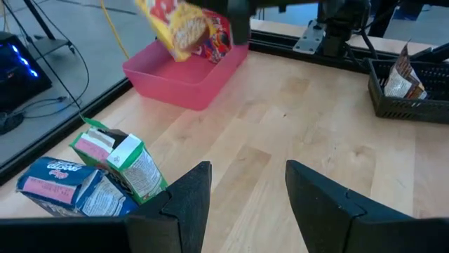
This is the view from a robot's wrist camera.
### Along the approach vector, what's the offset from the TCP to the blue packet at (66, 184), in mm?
72

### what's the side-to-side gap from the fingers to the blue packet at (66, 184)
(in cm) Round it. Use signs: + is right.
-15

